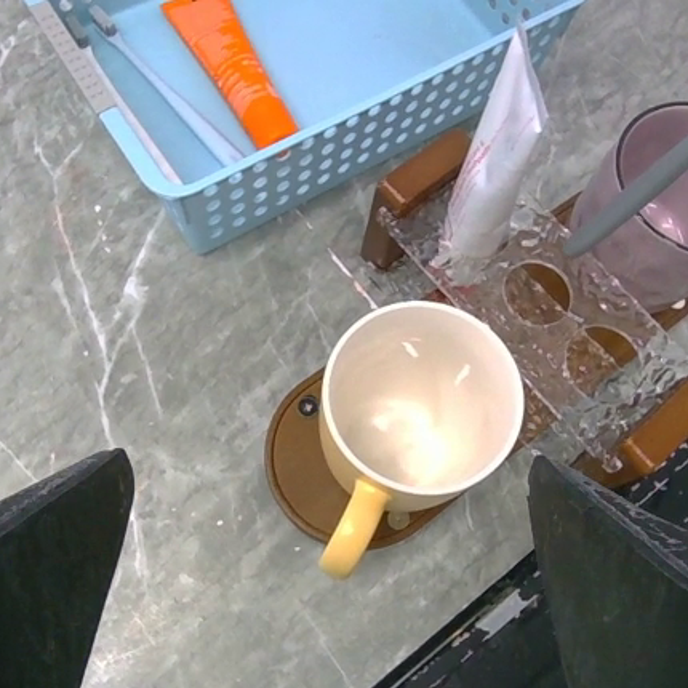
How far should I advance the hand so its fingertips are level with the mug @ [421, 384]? 13.8 cm.
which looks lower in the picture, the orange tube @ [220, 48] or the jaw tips The jaw tips.
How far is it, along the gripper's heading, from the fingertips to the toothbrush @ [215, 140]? 32.0 cm.
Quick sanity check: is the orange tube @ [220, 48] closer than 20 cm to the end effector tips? No.
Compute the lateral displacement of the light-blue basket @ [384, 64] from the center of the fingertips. 2.2 cm to the right.
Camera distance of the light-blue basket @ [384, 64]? 47.9 cm.
